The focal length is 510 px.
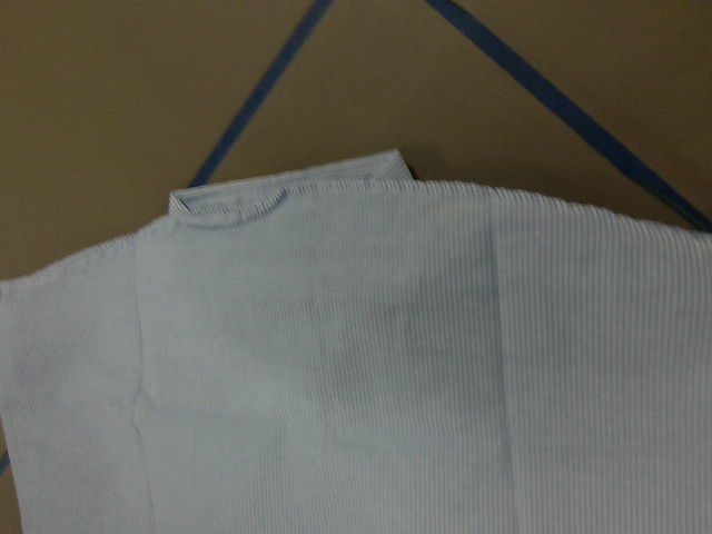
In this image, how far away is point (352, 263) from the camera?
0.962ft

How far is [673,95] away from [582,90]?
40 millimetres

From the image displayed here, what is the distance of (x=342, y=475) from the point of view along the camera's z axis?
12.06 inches

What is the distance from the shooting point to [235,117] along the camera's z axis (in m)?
0.331

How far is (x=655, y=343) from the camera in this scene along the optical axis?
0.782ft

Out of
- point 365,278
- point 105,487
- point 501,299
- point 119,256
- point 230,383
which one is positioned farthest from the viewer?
point 105,487

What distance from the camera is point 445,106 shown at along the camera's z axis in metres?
0.282

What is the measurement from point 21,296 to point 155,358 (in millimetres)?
149

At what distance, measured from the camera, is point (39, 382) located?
0.414 metres

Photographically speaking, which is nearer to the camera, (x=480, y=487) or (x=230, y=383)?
(x=480, y=487)

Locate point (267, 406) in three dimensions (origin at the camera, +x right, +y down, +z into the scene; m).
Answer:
(-0.057, 0.089, 0.325)

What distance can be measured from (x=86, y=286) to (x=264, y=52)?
0.717 feet

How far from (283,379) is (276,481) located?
0.229 feet

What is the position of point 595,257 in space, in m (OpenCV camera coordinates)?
(0.115, -0.004, 0.249)

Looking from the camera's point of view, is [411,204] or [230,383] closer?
[411,204]

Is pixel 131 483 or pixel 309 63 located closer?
pixel 309 63

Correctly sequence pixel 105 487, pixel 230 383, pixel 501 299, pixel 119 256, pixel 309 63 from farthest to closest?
pixel 105 487 → pixel 119 256 → pixel 230 383 → pixel 309 63 → pixel 501 299

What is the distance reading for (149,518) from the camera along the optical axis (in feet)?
1.252

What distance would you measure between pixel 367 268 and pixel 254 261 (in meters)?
0.078

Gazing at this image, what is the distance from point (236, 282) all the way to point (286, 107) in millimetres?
113

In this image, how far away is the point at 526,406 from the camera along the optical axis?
0.260 m

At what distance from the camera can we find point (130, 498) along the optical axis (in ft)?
1.273

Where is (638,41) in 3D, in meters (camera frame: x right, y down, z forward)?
(0.134, -0.107, 0.246)
